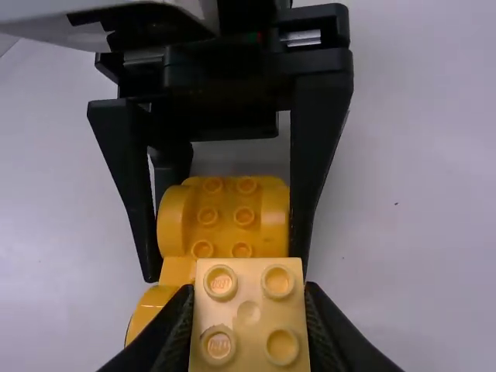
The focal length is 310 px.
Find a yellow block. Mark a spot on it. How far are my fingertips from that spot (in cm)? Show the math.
Where the fingertips would meet: at (251, 301), depth ~ 9.5 cm
Yellow block: at (249, 318), depth ~ 8.5 cm
Ahead = object depth - fingertip depth = 8.5 - 9.5 = -1.0 cm
Right of the fingertips ~ -0.1 cm
Down from the fingertips ~ 0.1 cm
Straight-line distance = sqrt(ahead**2 + right**2 + down**2) = sqrt((-1.0)**2 + (-0.1)**2 + 0.1**2) = 1.0 cm
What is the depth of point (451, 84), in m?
0.189
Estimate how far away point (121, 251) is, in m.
0.157
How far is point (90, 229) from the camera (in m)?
0.167
